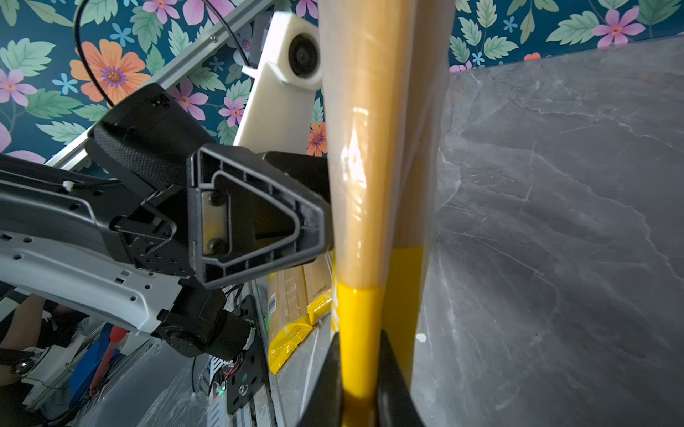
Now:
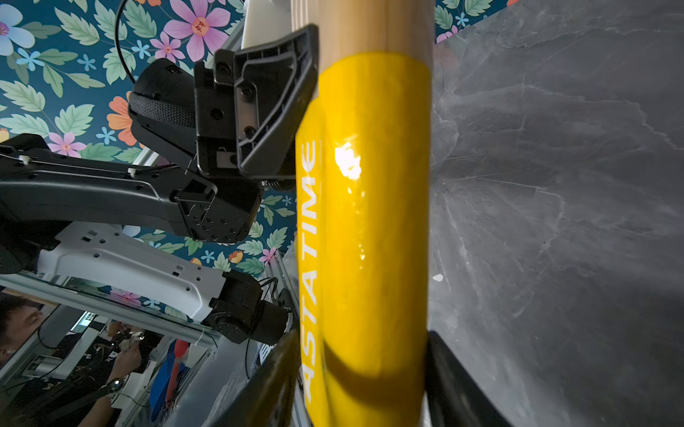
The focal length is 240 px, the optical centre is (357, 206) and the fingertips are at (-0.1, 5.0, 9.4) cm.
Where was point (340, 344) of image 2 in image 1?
out of view
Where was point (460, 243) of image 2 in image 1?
[449, 305]
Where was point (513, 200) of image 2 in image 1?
[509, 276]
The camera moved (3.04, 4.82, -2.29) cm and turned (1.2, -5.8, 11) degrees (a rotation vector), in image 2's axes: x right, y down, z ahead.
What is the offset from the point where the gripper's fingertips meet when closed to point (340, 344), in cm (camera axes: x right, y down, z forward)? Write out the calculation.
Match in image 1: out of view, so can't triangulate
Depth by eye ≈ 7.6 cm
Right of the camera ≈ -0.6 cm
Down from the camera ≈ 4.1 cm
Offset = (right, down, depth) - fingertips = (-0.6, 4.1, 7.6) - (-0.1, 5.0, 9.4) = (-0.5, -0.9, -1.8) cm
Is that point where the fingertips would close? maybe
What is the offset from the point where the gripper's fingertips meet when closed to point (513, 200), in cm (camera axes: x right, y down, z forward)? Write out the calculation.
Match in image 1: (509, 276)
Lens distortion: small, but non-square pixels can throw off triangulation
Depth by eye ≈ 26.4 cm
Right of the camera = (x - centre x) × depth / focal length = (513 - 357) × 26.4 / 240 = 17.2 cm
Down from the camera = (y - centre y) × depth / focal length = (200 - 206) × 26.4 / 240 = -0.7 cm
Offset = (right, down, depth) - fingertips = (17.2, -0.7, 26.4) - (-0.1, 5.0, 9.4) = (17.3, -5.7, 17.0) cm
Is that point where the fingertips would close? no
